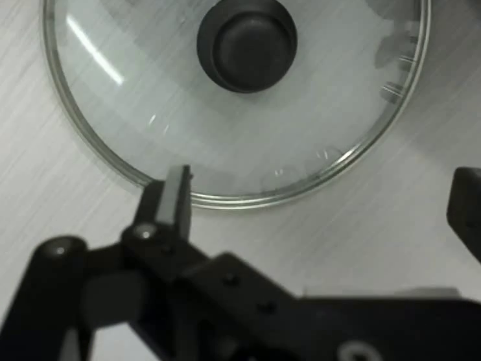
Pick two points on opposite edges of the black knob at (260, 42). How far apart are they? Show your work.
True span ≈ 5.6 cm
Endpoints: (197, 42), (296, 42)
Apparent span = 296 − 197 = 99 px
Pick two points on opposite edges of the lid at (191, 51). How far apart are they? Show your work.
True span ≈ 24.6 cm
Endpoints: (46, 51), (423, 51)
Apparent span = 423 − 46 = 377 px
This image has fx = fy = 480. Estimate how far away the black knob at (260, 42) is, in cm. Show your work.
Distance = focal length × true span / apparent span = 480 × 5.6 / 99 = 27.2 cm
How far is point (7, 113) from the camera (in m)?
0.316
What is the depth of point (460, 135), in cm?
35.1
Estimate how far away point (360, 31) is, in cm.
31.6
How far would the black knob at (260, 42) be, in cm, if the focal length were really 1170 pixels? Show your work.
Distance = focal length × true span / apparent span = 1170 × 5.6 / 99 = 66.2 cm
